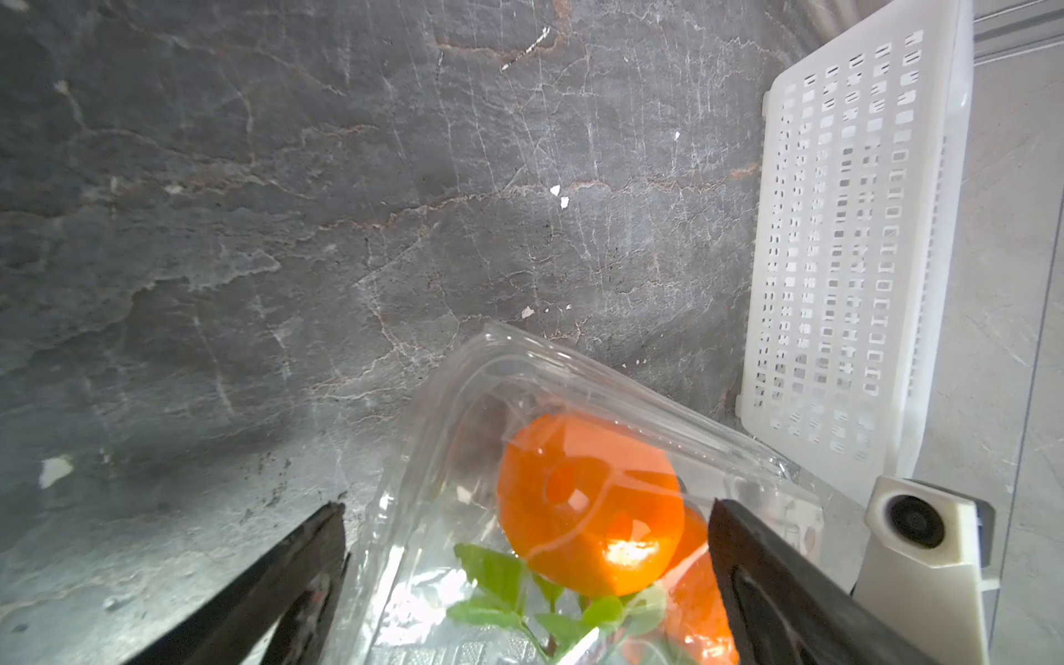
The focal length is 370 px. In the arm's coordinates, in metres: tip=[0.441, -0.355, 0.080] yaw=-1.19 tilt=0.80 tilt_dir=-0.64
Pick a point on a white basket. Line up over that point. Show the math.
White basket: at (866, 109)
Where the gripper would land: (426, 452)
Gap right in the image ≈ 0.262 m
Gap up in the image ≈ 0.162 m
Image right, in the arm's axes = (cos(yaw), sin(yaw)) = (cos(-1.19), sin(-1.19)) = (0.372, -0.928)
Image up, in the arm's axes = (-sin(yaw), cos(yaw)) = (0.928, 0.372)
Move = gap right × image right + gap up × image up = 0.262 × (0.372, -0.928) + 0.162 × (0.928, 0.372) = (0.248, -0.183) m
New position = tip + move = (0.441, -0.355) + (0.248, -0.183) = (0.689, -0.538) m
Distance to move = √(0.248² + (-0.183)²) = 0.308 m
Lined up before moving (within 0.02 m)? 0.308 ≥ 0.02, so no
